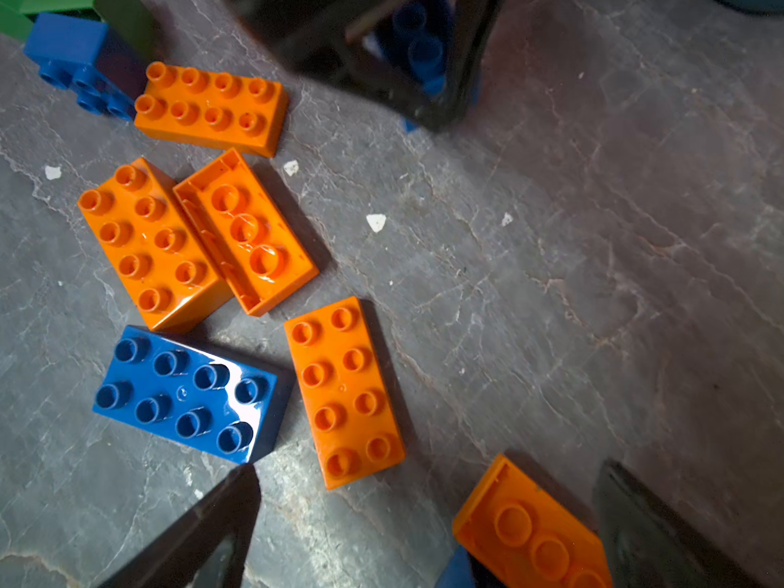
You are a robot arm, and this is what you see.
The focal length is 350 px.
1. If the blue brick seen at (205, 401) is tapped gently on its right side as the camera sees it, so it shifts a bit, are the orange plastic brick seen at (346, 401) and the blue brick seen at (205, 401) further apart or closer together afterwards?
further apart
2. Looking through the back of a transparency of this image, is the orange plastic brick seen at (346, 401) on the left or right of the blue brick seen at (205, 401)?
left
